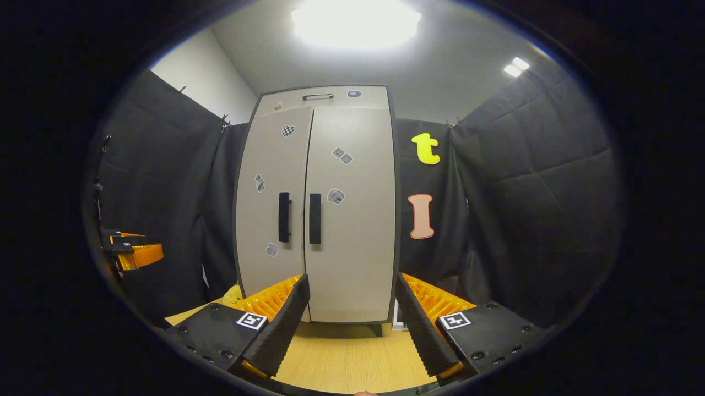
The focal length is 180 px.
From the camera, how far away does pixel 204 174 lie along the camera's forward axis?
2.833ft

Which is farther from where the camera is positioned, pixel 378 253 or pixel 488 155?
pixel 488 155

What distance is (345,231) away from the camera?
0.48 metres

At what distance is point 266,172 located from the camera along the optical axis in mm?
497

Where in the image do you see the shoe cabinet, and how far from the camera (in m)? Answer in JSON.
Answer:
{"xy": [316, 209], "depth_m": 0.468}

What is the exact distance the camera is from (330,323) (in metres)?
0.46

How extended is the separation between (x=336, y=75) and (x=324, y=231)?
200.5cm

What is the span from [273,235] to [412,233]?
0.88 m

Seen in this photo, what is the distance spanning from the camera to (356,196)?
1.609ft

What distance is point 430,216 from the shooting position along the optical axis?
109.3cm

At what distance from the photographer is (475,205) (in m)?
0.92

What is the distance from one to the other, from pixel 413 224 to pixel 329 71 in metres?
2.01

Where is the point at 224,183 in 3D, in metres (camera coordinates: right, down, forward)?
(-0.836, -0.138, 0.915)

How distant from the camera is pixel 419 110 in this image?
121.1 centimetres

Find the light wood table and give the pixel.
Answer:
(347,357)

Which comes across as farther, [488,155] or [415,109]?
[415,109]

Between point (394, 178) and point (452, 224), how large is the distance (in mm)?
828

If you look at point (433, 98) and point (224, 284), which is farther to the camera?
point (433, 98)

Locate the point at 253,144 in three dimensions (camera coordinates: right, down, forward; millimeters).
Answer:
(-343, -226, 507)
